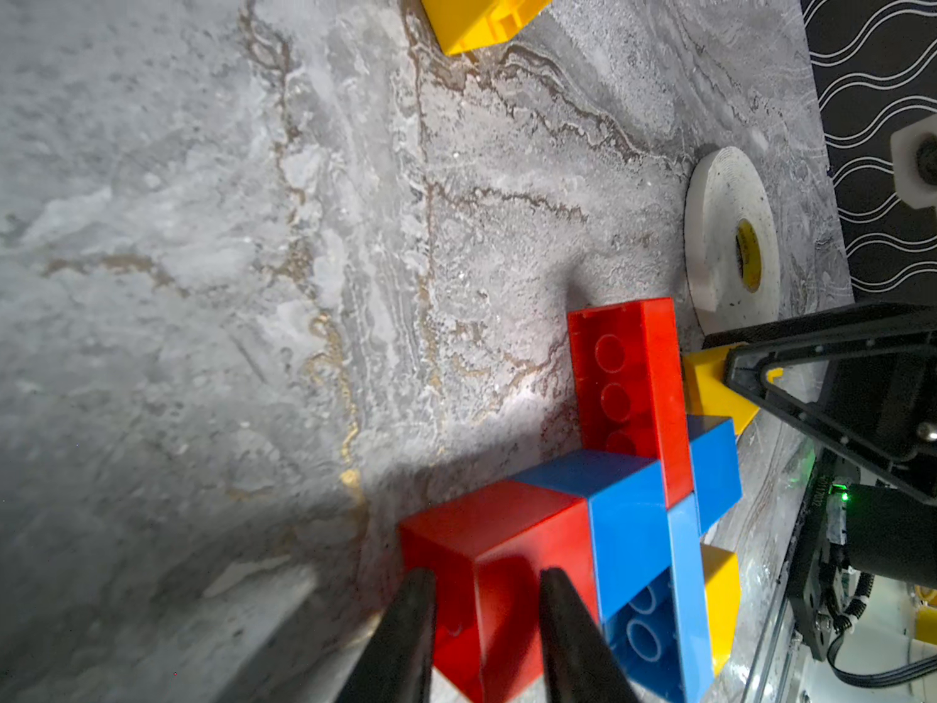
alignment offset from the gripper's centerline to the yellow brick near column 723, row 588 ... right: 8.9 cm / down: 5.9 cm
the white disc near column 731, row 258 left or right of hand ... right
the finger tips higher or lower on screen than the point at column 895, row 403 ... lower
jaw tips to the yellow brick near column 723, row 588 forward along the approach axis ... 4.4 cm
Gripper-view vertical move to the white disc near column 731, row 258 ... up
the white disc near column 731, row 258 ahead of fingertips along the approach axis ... 17.2 cm
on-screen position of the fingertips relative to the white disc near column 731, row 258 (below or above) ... below
